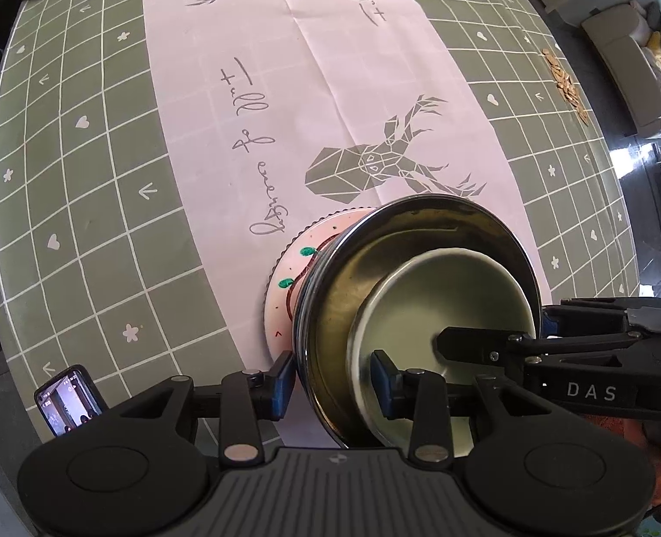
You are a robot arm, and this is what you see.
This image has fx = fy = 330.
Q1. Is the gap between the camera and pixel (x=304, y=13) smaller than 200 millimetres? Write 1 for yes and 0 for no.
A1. 0

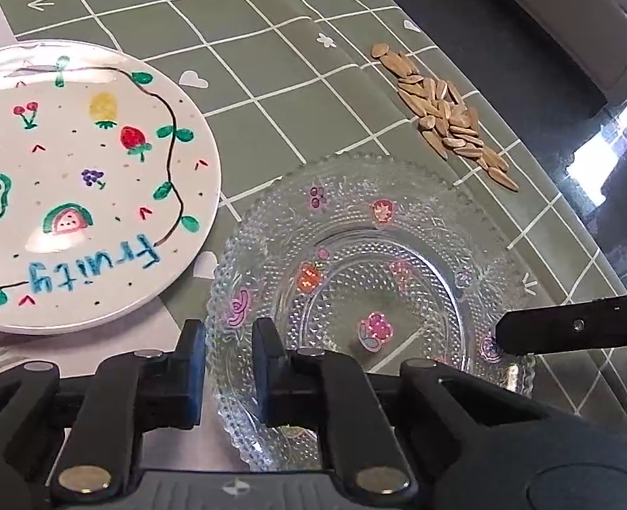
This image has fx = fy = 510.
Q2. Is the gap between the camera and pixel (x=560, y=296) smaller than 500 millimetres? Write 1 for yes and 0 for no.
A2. 1

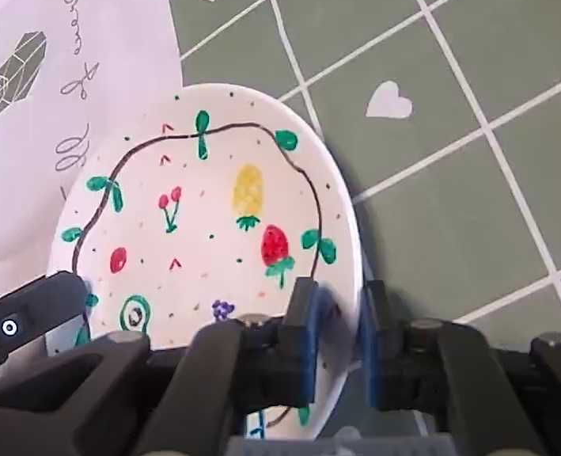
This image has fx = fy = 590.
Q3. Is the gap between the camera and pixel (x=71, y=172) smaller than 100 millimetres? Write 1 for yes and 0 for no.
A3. 0

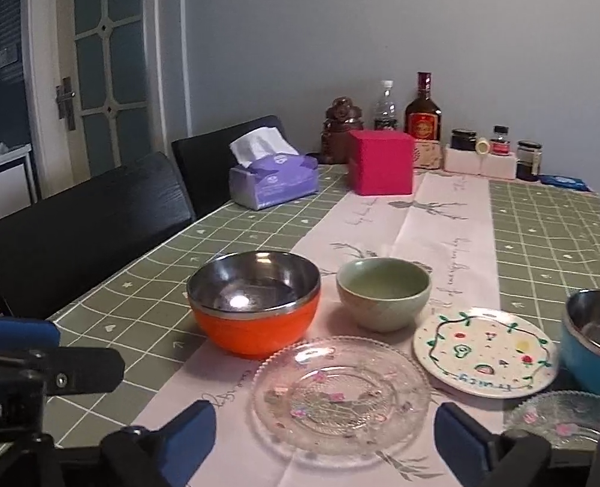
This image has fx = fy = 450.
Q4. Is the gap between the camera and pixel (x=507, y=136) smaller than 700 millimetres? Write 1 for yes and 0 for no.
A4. 0

